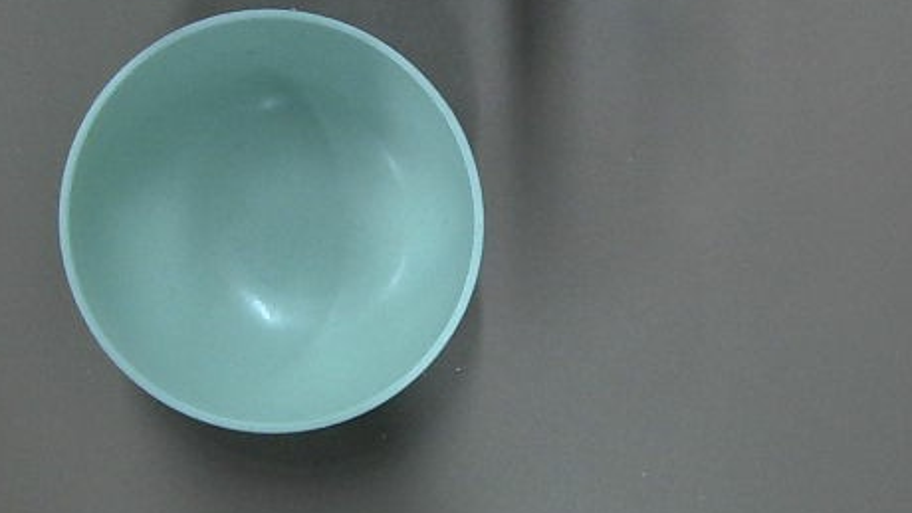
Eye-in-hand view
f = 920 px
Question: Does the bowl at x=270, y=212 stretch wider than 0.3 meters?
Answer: no

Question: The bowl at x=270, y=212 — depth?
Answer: around 34.7 centimeters

